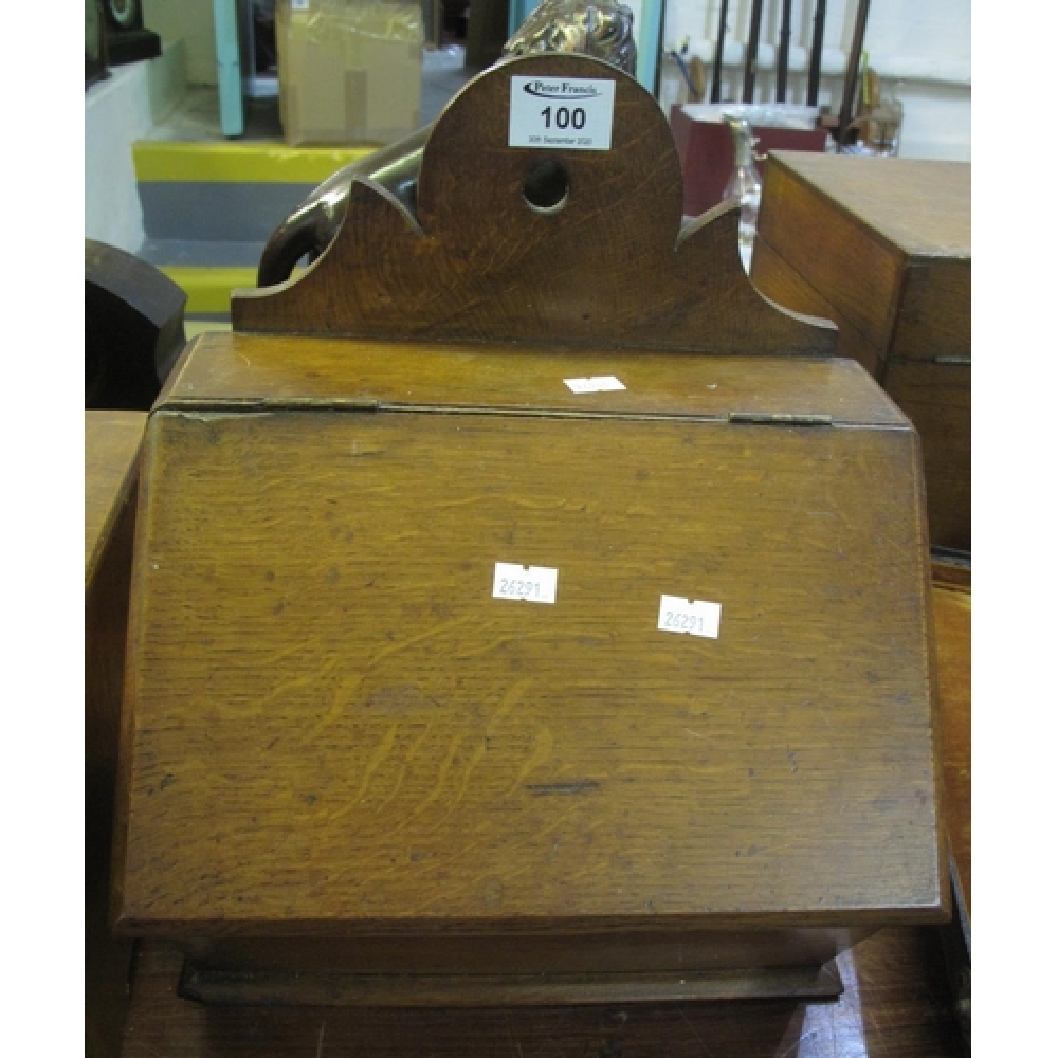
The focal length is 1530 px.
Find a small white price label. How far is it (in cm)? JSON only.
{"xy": [561, 113], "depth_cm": 71.0}
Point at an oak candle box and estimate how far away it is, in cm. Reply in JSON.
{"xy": [534, 701], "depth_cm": 66.2}
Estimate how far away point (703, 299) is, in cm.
76.2
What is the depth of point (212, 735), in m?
0.647
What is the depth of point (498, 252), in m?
0.738
